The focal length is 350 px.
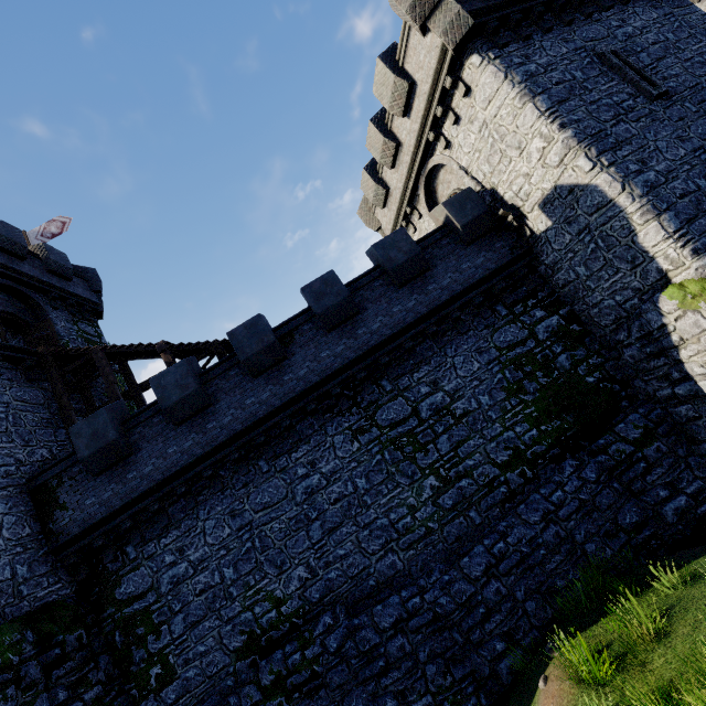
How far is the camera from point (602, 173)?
9.77 metres

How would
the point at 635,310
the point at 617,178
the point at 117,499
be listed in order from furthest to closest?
the point at 117,499 > the point at 635,310 > the point at 617,178

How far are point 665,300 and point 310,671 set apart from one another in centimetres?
1392

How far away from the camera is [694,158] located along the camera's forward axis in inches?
399

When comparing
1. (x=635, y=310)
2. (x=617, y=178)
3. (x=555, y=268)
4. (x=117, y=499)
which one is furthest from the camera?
(x=555, y=268)

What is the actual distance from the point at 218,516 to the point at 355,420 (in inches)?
215

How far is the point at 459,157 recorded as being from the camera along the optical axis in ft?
44.8

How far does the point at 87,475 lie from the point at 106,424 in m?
1.89

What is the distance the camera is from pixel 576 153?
1007cm

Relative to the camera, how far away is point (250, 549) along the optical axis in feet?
37.0

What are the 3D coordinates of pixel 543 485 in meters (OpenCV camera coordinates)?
(5.96, 4.17, 11.06)

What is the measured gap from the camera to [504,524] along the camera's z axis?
35.3ft

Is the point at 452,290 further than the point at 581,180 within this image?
Yes

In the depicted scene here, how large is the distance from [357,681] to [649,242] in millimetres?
14203

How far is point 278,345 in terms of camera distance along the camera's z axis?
12016 millimetres

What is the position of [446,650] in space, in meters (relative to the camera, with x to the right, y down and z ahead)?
(2.55, 8.13, 9.65)

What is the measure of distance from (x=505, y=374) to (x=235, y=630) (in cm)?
1182

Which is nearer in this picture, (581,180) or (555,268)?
(581,180)

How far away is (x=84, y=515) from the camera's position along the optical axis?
37.5ft

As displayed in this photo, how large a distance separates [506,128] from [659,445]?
10.9m

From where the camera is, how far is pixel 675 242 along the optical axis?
9.12 m

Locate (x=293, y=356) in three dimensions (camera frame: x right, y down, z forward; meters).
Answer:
(-2.06, 0.13, 12.33)

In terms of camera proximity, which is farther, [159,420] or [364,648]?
[159,420]
